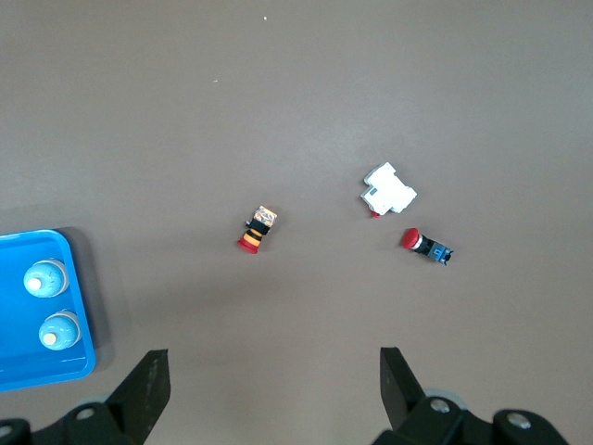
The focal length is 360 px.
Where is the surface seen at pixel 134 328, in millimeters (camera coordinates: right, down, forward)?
(-290, 186, 632)

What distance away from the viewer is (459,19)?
1.914ft

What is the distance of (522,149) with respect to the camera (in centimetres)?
61.1

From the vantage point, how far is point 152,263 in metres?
0.619

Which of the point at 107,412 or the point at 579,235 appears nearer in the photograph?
the point at 107,412

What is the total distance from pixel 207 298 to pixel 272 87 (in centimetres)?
37.6

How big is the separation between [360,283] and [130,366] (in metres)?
0.440

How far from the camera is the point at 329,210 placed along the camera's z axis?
61.6cm

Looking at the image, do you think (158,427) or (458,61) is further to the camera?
(158,427)

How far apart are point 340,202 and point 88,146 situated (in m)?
0.433

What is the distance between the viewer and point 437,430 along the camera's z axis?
94 millimetres

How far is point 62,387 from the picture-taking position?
643 millimetres

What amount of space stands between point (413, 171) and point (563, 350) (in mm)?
442

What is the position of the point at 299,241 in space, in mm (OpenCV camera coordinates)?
(2, 30, 622)

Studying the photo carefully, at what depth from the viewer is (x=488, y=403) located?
0.668 m

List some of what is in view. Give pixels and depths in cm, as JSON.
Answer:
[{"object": "tray", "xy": [18, 376], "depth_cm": 61.4}]

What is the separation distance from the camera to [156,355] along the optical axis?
0.141m
